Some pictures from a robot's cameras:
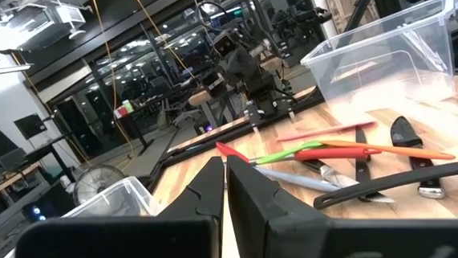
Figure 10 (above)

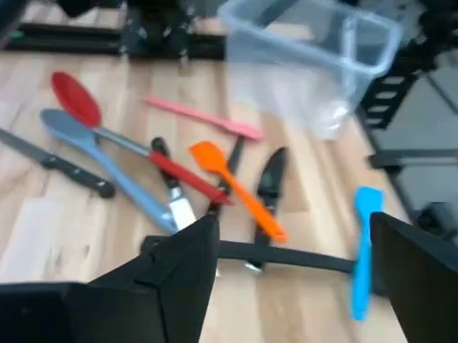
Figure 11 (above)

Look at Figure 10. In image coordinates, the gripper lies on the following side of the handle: left.
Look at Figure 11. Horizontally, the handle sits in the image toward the left.
